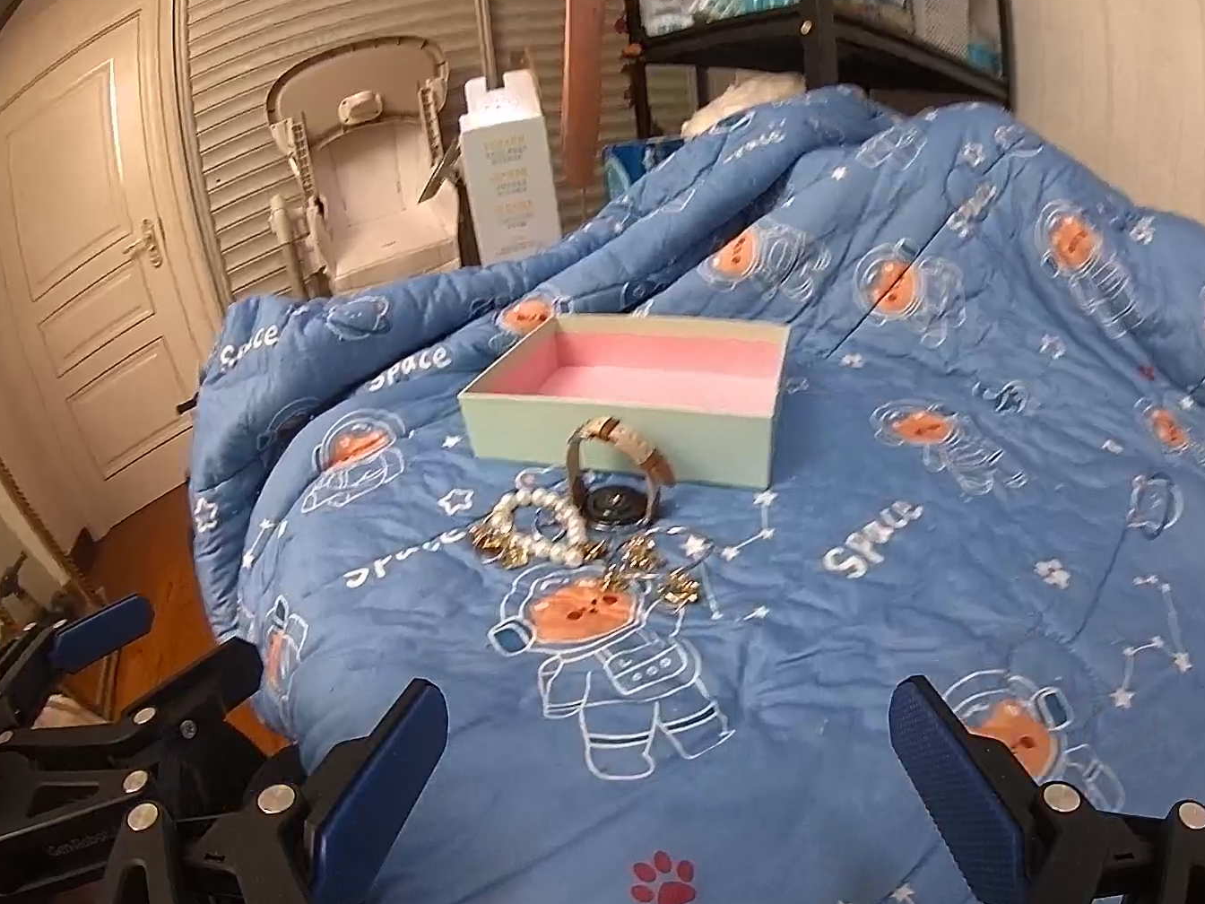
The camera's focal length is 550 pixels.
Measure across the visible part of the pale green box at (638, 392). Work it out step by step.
Real span ~ 21.5 cm
Opposite edges: (479, 376), (776, 407)
Span in the image = sqrt((776 - 479)**2 + (407 - 376)**2) = 299 px
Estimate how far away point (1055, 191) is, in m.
0.35
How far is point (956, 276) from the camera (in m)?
0.41
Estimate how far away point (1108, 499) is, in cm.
27.5
